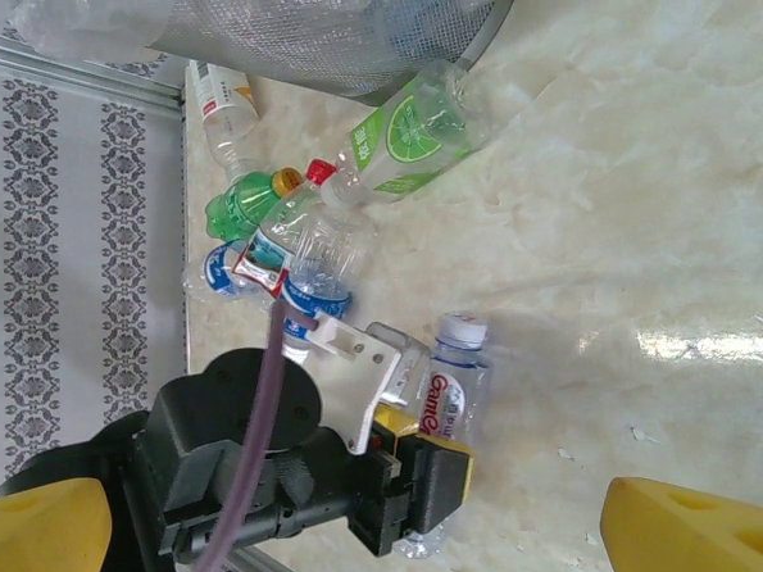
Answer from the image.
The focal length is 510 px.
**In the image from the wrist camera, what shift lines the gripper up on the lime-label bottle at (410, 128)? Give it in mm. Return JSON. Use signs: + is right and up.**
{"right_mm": 42, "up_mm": 35}

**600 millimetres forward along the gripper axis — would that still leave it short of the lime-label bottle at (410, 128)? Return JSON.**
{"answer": false}

